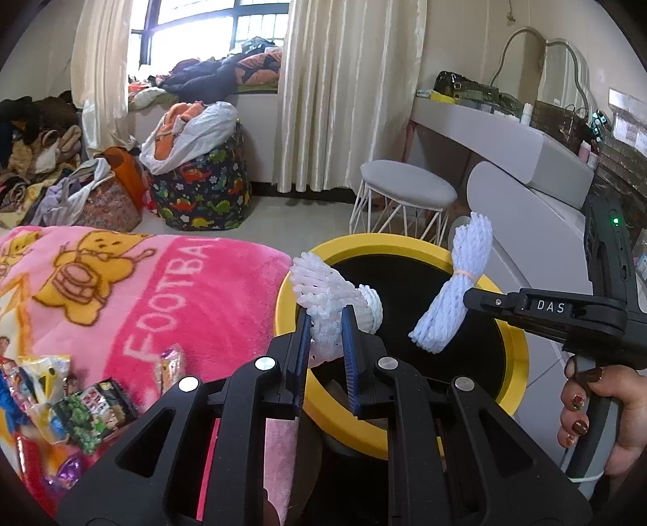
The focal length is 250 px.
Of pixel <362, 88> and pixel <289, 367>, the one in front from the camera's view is pixel <289, 367>.
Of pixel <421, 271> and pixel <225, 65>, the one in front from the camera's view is pixel <421, 271>.
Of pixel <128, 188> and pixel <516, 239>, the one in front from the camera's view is pixel <516, 239>.
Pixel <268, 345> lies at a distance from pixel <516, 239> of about 599 millimetres.
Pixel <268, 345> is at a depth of 218 millimetres.
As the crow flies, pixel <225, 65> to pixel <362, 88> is 759 millimetres.
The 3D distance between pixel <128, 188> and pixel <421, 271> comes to 1584 millimetres.
